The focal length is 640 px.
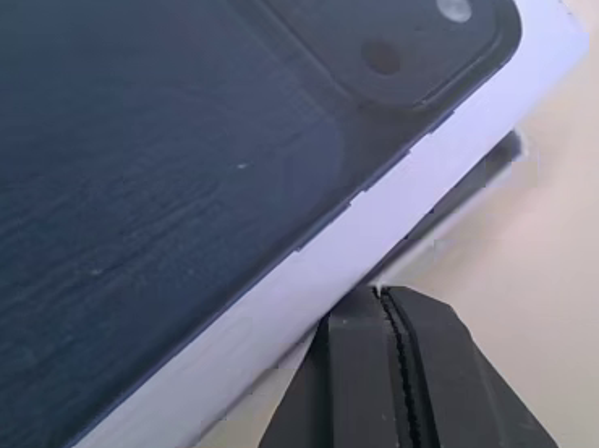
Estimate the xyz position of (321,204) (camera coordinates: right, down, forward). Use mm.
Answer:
(3, -3, 97)

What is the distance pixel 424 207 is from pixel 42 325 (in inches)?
2.29

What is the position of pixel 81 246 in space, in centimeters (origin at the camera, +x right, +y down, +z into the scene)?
(-2.9, 0.3, 8.7)

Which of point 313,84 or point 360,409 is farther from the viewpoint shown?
point 313,84

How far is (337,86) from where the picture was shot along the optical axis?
0.353ft

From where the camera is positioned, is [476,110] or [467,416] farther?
[476,110]

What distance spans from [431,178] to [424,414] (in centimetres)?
4.8

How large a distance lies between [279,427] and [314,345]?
0.014 meters

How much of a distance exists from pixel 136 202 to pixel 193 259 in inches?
0.45

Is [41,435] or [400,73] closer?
[41,435]

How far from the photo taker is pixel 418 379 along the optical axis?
70mm

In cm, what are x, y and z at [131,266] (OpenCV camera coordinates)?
(-2.3, 0.6, 8.7)

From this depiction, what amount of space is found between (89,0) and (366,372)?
0.072 m

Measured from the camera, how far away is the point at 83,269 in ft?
0.280

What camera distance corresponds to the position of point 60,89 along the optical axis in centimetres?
9.5

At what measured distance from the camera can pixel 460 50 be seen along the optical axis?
117mm

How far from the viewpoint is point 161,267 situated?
8.8 cm

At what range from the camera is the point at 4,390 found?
77 millimetres

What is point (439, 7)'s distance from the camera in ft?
0.396

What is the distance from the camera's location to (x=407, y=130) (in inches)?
4.18
